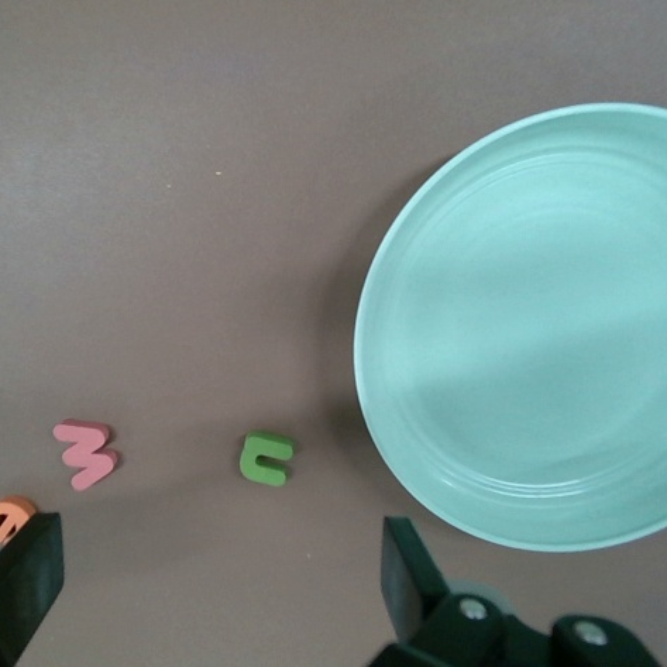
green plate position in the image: (542, 330)
